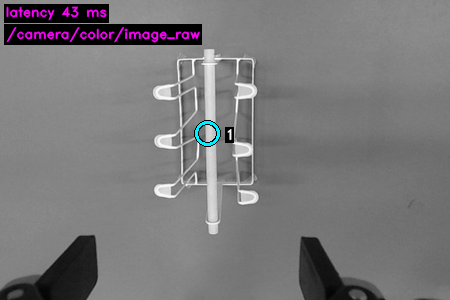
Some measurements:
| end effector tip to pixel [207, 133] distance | 285 mm. |
